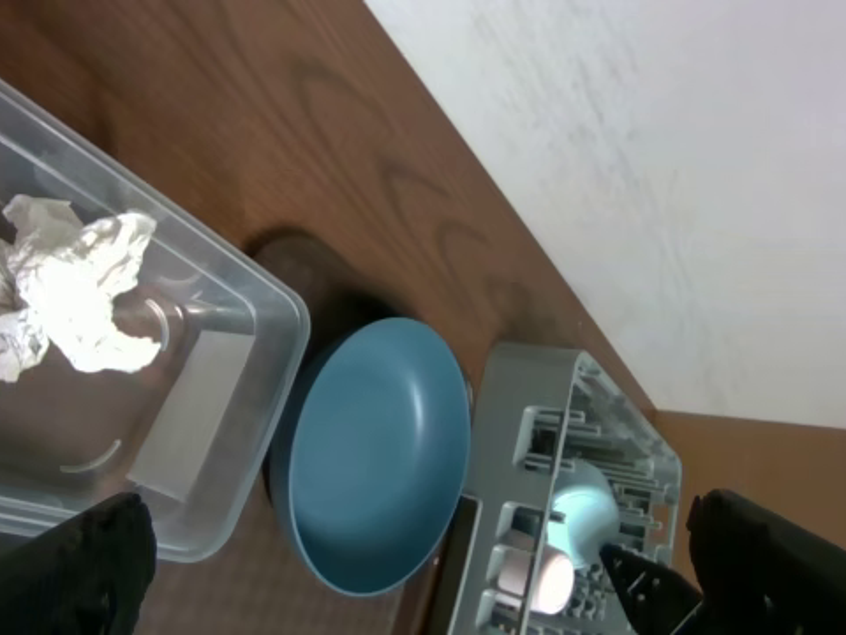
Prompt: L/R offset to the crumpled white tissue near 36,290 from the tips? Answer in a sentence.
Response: The side offset from the fingertips to the crumpled white tissue near 36,290 works out to 148 mm to the left.

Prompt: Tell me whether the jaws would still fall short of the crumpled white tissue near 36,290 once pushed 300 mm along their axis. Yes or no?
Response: no

